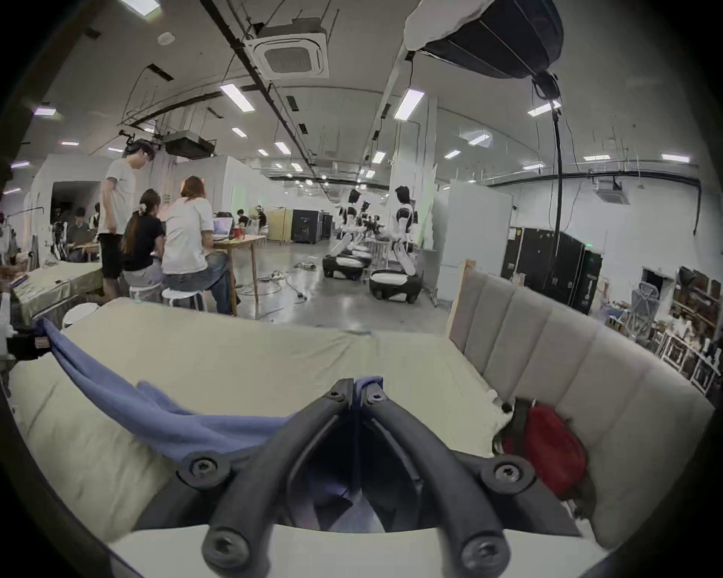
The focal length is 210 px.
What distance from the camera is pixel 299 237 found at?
7322 mm

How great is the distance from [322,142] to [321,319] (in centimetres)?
739.5

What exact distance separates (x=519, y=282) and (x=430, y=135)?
4.465 m

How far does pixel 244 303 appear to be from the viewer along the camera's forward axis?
2.153 meters

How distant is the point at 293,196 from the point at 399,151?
4071 millimetres

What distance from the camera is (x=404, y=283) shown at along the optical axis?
2.704 meters

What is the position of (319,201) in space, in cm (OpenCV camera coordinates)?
(-149.8, -311.7, 712.0)

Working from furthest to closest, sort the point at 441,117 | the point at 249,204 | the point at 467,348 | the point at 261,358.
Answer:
the point at 249,204 → the point at 441,117 → the point at 467,348 → the point at 261,358

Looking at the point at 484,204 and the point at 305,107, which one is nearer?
the point at 484,204

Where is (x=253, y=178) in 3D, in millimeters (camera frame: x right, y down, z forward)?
(-3850, -3930, 6337)

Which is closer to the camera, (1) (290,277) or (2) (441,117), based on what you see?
(1) (290,277)

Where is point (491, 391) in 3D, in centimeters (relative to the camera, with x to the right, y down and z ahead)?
(41.2, 32.1, 54.8)

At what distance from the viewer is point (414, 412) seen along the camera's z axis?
0.502 m

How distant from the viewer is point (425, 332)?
205.3 cm

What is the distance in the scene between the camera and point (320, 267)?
4222 mm

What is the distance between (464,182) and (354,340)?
2.664 meters

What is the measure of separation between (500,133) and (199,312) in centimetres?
835.3

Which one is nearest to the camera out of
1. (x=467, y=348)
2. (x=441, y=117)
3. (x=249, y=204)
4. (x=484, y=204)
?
(x=467, y=348)

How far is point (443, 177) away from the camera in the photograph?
612.3cm

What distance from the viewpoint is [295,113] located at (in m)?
5.157

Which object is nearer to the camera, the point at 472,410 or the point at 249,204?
the point at 472,410

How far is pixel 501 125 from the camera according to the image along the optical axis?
4.234 metres

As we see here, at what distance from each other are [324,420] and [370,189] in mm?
7873
